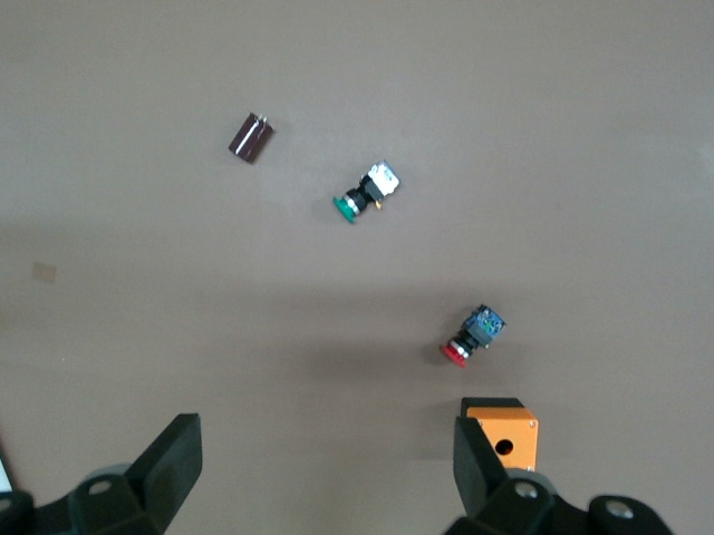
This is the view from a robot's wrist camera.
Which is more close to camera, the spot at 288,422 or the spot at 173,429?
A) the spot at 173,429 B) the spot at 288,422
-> A) the spot at 173,429
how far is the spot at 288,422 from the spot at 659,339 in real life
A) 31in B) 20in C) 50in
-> B) 20in
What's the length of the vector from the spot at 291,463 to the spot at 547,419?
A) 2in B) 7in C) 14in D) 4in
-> C) 14in
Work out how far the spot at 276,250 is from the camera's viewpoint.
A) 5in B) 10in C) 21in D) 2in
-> C) 21in
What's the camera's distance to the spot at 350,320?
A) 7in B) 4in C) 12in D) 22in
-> D) 22in
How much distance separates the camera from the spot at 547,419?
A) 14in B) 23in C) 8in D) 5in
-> B) 23in
